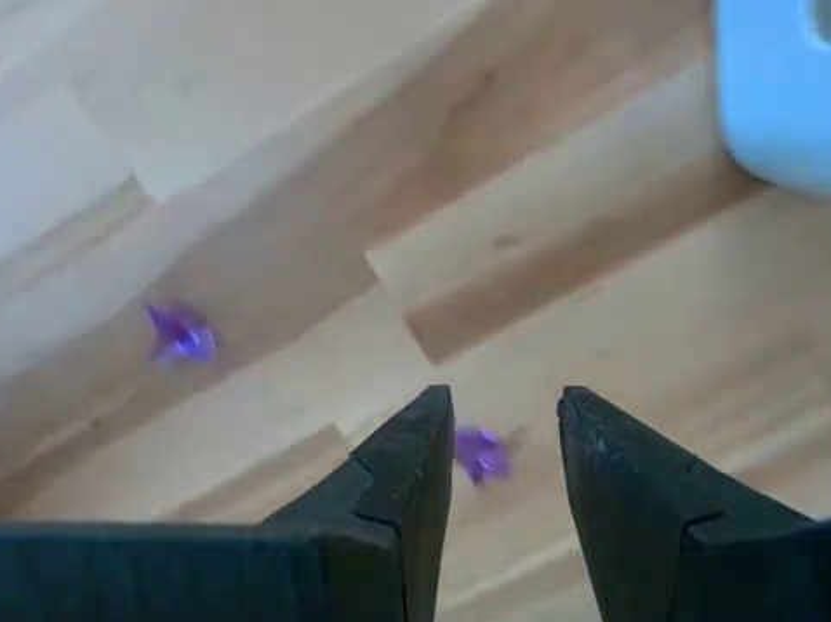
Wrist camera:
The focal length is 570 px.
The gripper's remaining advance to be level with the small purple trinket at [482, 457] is 7.3 cm.
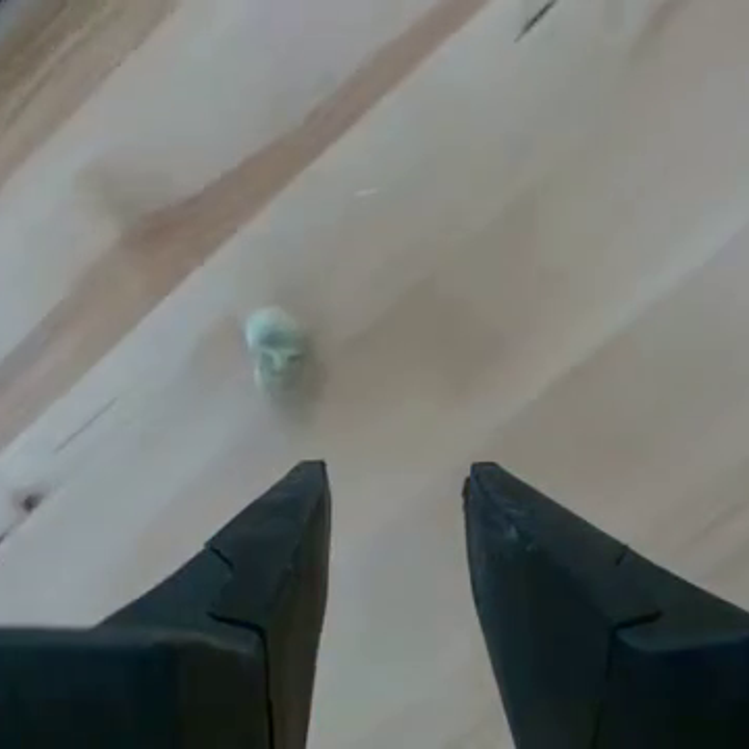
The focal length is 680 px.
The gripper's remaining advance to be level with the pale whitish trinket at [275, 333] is 8.5 cm.
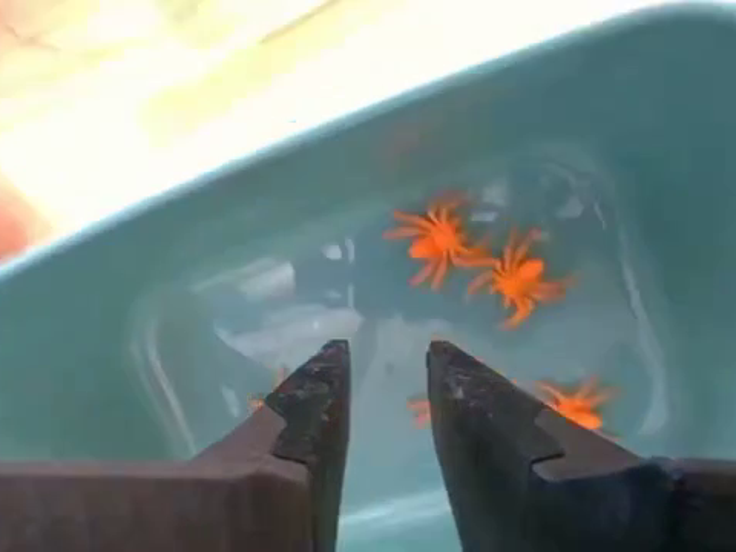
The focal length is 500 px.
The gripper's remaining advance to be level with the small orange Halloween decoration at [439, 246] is 6.2 cm.
